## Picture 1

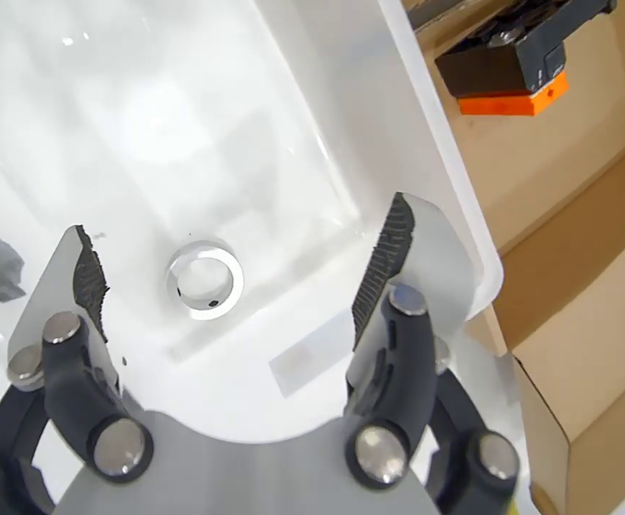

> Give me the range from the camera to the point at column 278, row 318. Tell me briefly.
Roughly 25.5 cm from the viewpoint.
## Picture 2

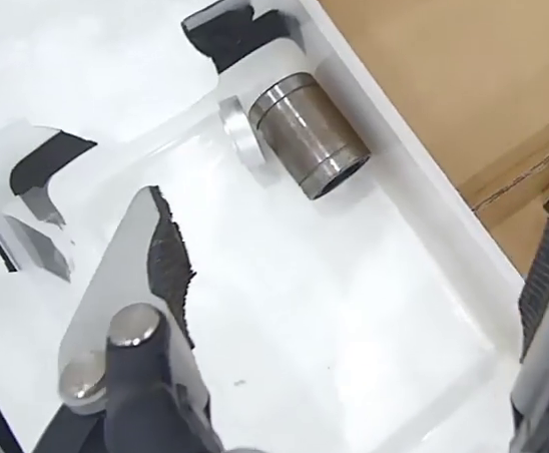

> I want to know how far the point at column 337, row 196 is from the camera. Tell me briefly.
34.5 cm.
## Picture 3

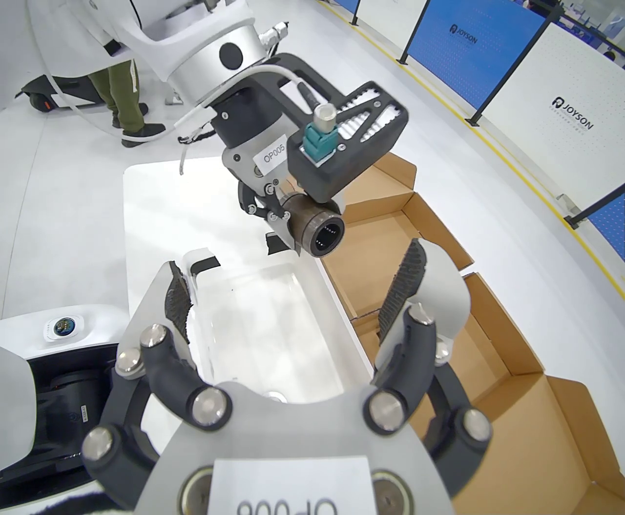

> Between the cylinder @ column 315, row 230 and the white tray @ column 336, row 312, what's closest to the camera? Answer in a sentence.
The cylinder is closer to the camera.
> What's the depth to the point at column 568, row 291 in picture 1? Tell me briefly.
27.3 cm from the camera.
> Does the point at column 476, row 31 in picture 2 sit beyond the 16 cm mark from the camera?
Yes
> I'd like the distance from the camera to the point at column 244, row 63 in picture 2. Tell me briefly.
Looks like 33.1 cm.
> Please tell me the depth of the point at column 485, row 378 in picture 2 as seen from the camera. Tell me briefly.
Roughly 32.1 cm.
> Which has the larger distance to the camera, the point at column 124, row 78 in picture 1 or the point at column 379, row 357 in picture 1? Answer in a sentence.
It's the point at column 124, row 78 in picture 1.
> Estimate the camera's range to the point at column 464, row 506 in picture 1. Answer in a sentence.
It's roughly 6.9 cm from the lens.
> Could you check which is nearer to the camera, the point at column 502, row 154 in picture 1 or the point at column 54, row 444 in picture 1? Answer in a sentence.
That's the point at column 54, row 444 in picture 1.
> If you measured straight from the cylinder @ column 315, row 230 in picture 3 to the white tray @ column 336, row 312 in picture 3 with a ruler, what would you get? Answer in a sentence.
I get 16.0 cm.
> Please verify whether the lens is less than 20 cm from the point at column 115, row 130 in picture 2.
No
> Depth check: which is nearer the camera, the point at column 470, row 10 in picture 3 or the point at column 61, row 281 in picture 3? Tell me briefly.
Should be the point at column 61, row 281 in picture 3.
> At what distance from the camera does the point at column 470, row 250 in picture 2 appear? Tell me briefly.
Roughly 26.3 cm from the viewpoint.
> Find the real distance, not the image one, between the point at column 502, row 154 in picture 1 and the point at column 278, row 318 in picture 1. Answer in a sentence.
It's about 22.1 cm.
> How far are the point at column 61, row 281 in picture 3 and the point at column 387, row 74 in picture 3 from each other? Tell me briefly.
~356.1 cm
